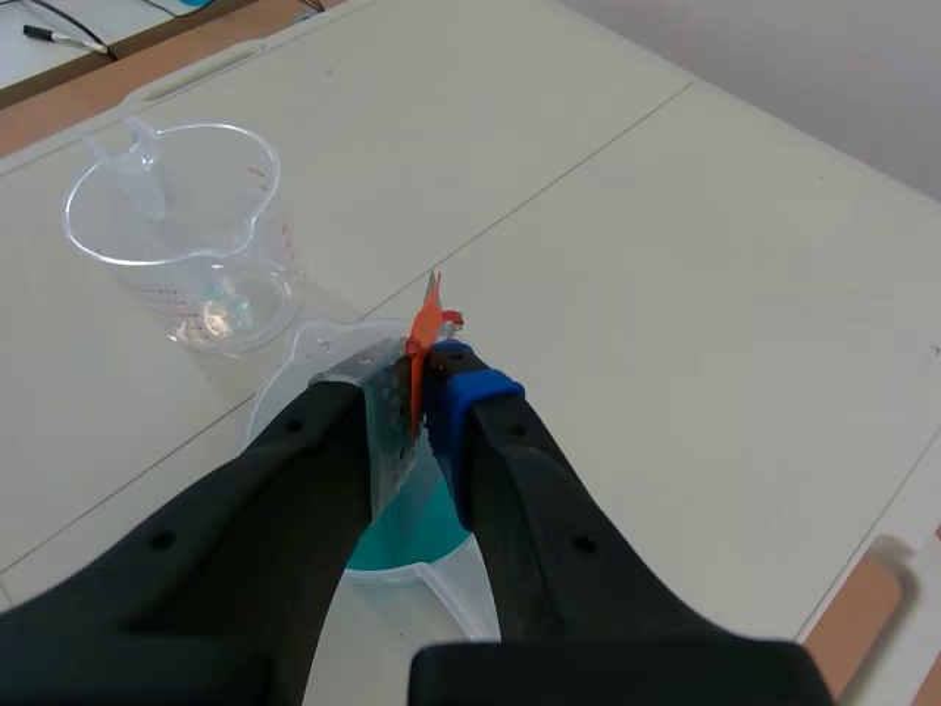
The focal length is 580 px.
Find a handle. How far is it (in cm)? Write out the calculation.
Pixel: (191, 74)
Opposite edges: (122, 105), (264, 41)
Apparent size = √((264 − 122)² + (105 − 41)²) = 156 px
Actual size ≈ 12.0 cm
Depth = focal length × actual size / apparent size = 580 × 12.0 / 156 = 44.6 cm
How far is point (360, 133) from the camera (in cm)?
40.3
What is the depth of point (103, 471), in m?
0.276
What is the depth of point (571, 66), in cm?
44.3
